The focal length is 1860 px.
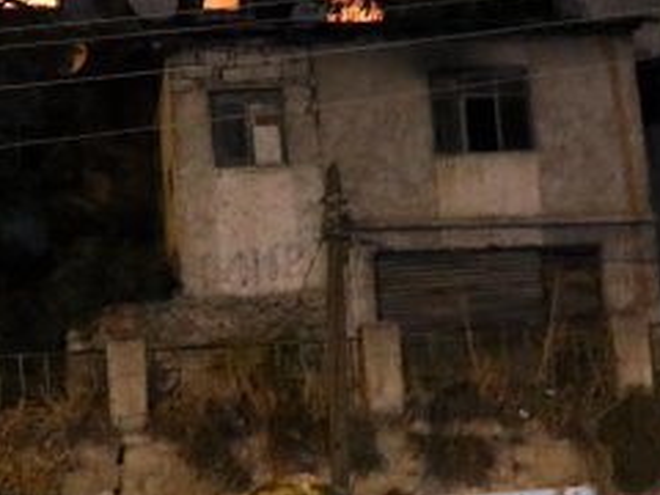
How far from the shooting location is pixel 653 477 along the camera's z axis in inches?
902

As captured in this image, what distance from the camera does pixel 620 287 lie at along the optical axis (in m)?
31.4

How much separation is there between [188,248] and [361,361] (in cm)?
762

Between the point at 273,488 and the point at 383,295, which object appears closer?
the point at 273,488

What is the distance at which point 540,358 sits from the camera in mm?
23455

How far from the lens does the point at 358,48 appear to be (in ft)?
103

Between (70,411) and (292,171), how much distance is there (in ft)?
30.9

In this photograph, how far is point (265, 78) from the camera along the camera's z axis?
31.2m

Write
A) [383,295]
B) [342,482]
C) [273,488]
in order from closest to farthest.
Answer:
[273,488] < [342,482] < [383,295]

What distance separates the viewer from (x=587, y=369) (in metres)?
23.5

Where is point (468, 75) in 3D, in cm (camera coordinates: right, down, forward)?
(227, -286, 3216)

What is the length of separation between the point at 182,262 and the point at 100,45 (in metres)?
5.58

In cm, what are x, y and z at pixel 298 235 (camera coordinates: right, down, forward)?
(-52, -20, 3030)

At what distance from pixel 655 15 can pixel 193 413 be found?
717 inches

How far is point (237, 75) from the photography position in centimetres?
3111

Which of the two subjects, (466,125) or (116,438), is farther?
(466,125)

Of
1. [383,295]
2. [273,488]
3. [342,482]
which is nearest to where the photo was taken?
[273,488]

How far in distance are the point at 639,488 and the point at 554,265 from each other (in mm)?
9217

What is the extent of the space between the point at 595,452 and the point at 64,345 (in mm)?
9439

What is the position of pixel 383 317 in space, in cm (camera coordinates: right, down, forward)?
(85, 114, 3052)

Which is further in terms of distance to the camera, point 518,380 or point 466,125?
point 466,125

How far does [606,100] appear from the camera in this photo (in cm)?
3234

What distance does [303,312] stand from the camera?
2953 cm
